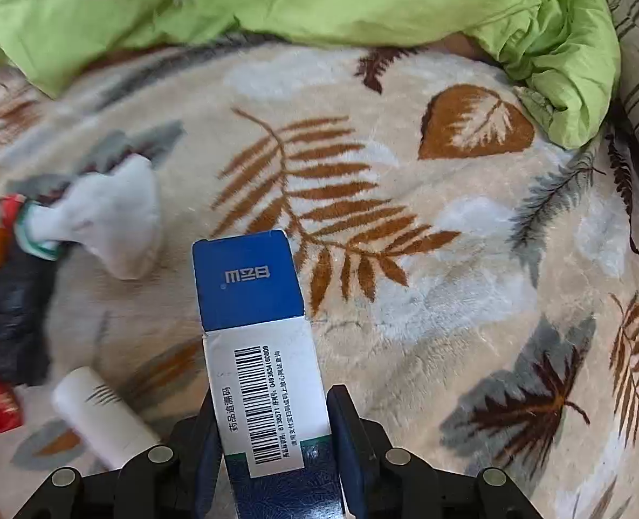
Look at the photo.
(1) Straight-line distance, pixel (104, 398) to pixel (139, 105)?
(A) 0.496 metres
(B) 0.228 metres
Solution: B
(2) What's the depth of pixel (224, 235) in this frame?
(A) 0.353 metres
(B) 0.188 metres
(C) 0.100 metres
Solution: B
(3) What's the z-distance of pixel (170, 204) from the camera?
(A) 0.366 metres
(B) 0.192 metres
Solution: B
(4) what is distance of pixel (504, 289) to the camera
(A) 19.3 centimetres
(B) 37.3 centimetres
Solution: A
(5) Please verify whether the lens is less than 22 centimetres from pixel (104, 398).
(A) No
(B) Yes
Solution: B
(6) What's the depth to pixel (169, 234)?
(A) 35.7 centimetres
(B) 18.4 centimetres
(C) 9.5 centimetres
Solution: B
